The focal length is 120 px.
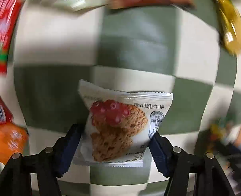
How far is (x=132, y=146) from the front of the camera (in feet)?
0.340

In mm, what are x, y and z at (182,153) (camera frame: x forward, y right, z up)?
(71, 44, -39)

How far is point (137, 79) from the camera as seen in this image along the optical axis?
99mm

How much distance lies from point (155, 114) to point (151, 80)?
0.095ft

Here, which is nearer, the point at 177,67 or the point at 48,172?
the point at 48,172

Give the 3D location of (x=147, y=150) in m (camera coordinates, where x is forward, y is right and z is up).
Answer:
(0.128, 0.032, -0.060)

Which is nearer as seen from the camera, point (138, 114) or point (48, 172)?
point (48, 172)

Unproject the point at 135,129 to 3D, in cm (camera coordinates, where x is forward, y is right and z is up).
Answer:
(9.9, 1.3, -2.7)

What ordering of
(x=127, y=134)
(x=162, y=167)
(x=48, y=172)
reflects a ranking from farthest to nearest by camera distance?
(x=127, y=134) → (x=162, y=167) → (x=48, y=172)

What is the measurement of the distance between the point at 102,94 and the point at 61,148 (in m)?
0.053

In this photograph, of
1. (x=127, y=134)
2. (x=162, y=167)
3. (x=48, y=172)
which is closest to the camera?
(x=48, y=172)

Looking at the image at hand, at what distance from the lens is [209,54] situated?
9.8 centimetres

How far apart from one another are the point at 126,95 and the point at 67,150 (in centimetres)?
6.2

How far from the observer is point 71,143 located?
0.085 m

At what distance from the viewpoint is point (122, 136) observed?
100 millimetres

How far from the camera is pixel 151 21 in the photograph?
8.3 centimetres

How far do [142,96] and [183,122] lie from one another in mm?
65

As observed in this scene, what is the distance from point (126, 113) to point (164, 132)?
0.059 metres

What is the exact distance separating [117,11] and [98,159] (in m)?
0.131

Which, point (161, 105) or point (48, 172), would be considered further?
point (161, 105)

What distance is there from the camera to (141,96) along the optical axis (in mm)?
101

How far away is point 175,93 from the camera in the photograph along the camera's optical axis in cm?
10.8

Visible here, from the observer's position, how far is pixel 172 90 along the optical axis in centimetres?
10.6
